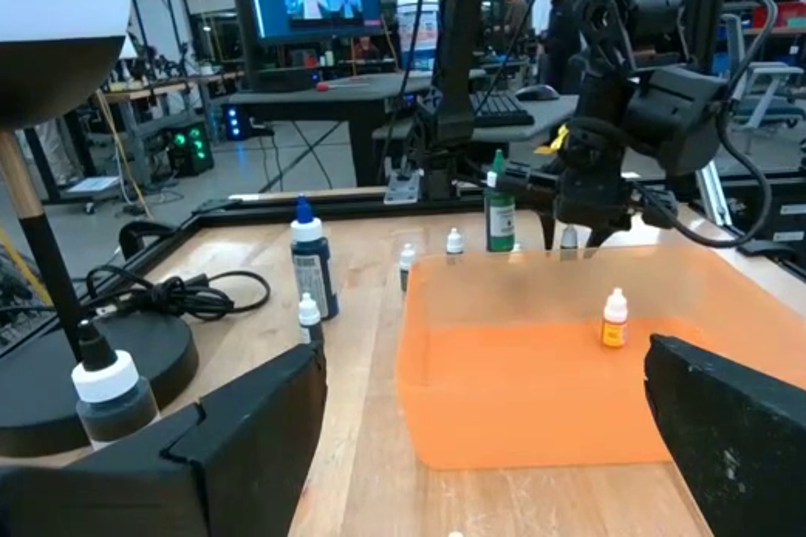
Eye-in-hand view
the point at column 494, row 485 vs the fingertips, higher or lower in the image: Lower
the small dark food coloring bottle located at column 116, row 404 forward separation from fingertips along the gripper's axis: 11 centimeters
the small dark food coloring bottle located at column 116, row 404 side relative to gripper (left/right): Left
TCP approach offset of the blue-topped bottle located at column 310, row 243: 33 centimeters
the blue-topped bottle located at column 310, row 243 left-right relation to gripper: Left
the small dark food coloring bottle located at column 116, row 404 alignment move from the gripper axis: Left 17 centimeters / down 9 centimeters
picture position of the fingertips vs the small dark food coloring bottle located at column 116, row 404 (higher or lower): Higher
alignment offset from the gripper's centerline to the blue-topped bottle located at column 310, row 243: Left 12 centimeters / down 8 centimeters
